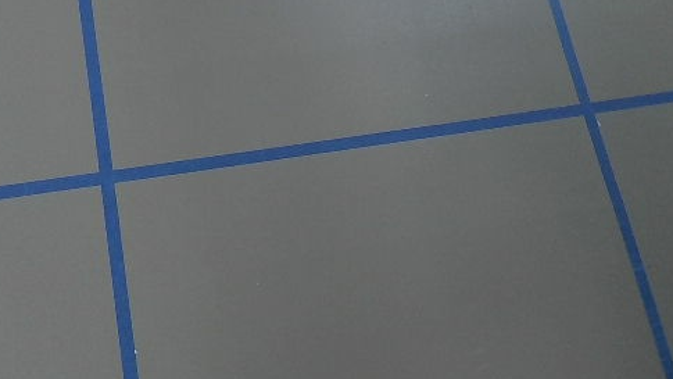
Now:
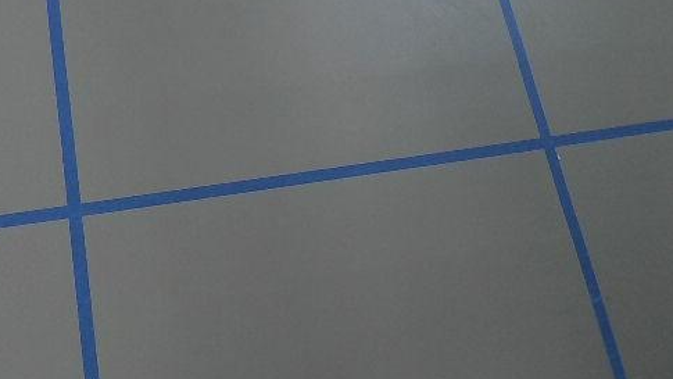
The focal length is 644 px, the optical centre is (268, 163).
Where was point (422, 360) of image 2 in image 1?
[460, 329]
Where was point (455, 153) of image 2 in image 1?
[493, 119]
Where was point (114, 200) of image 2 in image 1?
[146, 167]
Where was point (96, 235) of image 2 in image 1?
[129, 201]
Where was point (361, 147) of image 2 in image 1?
[396, 114]
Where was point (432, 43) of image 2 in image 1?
[468, 8]
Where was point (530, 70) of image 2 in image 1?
[569, 34]
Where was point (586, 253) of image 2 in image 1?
[627, 221]
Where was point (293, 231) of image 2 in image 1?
[328, 198]
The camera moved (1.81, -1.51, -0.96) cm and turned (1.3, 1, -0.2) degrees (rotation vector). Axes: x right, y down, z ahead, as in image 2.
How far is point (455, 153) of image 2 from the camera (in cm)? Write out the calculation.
In image 1: (493, 119)
Lens distortion: small
With the camera's turn undone = (493, 119) rotated by (-1.3, -1, 0.2) degrees = (480, 135)
Disparity in x = 480 - 455 = 25 px
Pixels from centre = 480 - 268 = 212 px
Depth = (focal length · move right - pixels from centre · move ahead) / disparity = (644 · 1.81 - 212 · (-0.96)) / 25 = (1165.64 - (-203.52)) / 25 = 1369.16 / 25 = 54.8 cm
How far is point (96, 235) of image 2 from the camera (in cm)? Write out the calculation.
In image 1: (129, 201)
Lens distortion: small
With the camera's turn undone = (129, 201) rotated by (-1.3, -1, 0.2) degrees = (117, 215)
Disparity in x = 117 - 96 = 21 px
Pixels from centre = 117 - 268 = -151 px
Depth = (focal length · move right - pixels from centre · move ahead) / disparity = (644 · 1.81 - (-151) · (-0.96)) / 21 = (1165.64 - 144.96) / 21 = 1020.68 / 21 = 48.6 cm
